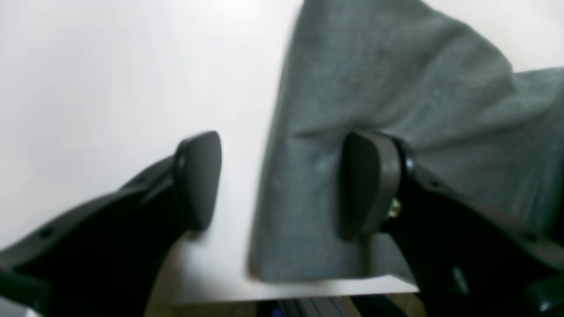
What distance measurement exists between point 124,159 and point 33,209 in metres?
0.042

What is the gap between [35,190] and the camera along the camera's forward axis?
0.098m

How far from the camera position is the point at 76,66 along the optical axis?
0.092m

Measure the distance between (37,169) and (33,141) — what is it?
12 millimetres

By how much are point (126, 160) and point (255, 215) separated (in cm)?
6.7

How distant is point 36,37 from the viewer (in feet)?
0.282

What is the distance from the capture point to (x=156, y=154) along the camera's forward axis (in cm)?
11.0

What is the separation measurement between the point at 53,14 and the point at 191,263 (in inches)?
4.77

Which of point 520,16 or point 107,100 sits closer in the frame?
point 107,100

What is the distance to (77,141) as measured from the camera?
98mm

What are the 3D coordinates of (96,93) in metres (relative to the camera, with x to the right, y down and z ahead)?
(-0.077, -0.027, 0.096)

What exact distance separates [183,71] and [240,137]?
0.039 metres

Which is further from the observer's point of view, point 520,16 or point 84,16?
point 520,16

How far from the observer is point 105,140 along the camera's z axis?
0.101m

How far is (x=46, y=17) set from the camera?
0.280ft

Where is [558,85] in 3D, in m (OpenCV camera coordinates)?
(0.199, -0.055, 0.171)

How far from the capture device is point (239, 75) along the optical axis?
4.49 inches

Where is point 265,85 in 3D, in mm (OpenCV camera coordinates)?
(-10, -37, 116)

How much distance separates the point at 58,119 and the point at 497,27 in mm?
255

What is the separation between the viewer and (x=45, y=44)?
0.087 meters

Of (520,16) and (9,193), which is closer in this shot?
(9,193)
